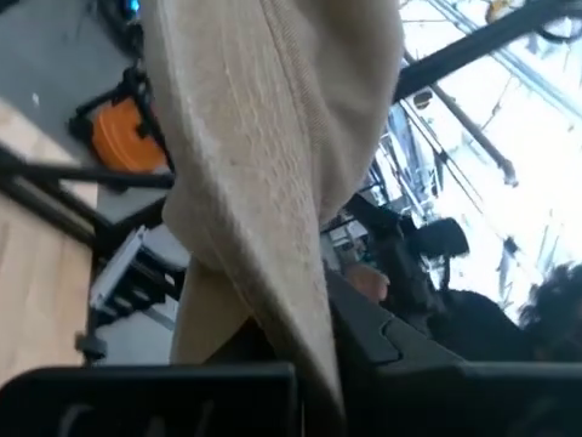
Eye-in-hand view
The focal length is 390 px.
[request] Distance from the point at (58,18) to the point at (137,81)? In metres, please.
[reply] 1.1
[request] Could you work out the distance between the point at (211,83) and the point at (68,221)? In metres, please.
[reply] 0.7
[request] I'm trying to tell which is farther from the camera, the point at (68,221) or the point at (20,90).
[reply] point at (20,90)
[request] Determine whether the point at (211,83) or the point at (58,18) is closer to the camera.
[reply] point at (211,83)
[request] Next: the point at (137,81) or the point at (264,277), which is closer to the camera?
[reply] point at (264,277)
